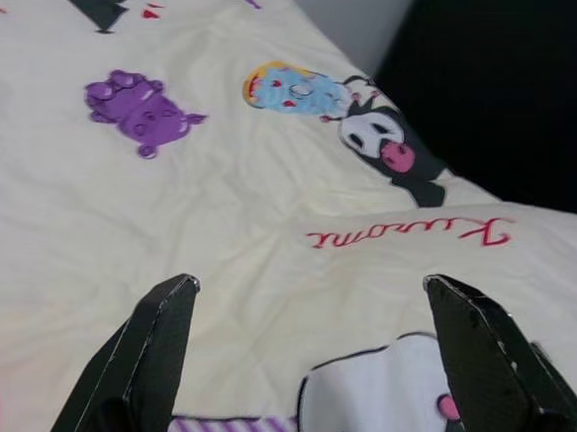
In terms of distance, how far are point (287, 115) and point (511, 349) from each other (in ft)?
1.46

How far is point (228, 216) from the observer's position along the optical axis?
1.156ft

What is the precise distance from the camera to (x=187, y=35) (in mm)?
567

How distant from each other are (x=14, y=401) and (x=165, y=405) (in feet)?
0.53

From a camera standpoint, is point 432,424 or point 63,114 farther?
point 63,114

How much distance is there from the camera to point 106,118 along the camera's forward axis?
393mm

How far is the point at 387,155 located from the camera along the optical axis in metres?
0.51

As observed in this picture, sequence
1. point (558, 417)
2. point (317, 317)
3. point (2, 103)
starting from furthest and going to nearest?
point (2, 103) → point (317, 317) → point (558, 417)

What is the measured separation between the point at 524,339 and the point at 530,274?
207 mm

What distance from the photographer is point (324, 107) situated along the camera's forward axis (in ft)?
1.74

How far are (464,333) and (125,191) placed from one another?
30.4 cm

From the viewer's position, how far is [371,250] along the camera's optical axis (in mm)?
305

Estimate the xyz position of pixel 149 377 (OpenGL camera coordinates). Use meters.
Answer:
(-0.027, -0.031, -0.077)

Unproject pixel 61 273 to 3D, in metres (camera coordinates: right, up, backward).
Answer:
(-0.146, -0.037, -0.259)

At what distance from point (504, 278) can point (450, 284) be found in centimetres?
17.5

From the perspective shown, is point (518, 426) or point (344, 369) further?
point (344, 369)

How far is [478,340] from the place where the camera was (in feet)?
0.28

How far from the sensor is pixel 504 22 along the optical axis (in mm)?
879

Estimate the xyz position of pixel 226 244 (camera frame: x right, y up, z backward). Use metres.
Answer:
(-0.050, -0.023, -0.327)

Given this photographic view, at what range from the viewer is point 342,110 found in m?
0.54

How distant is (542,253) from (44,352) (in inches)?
12.36

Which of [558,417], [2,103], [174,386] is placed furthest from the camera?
[2,103]

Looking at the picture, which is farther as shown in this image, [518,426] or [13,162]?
[13,162]
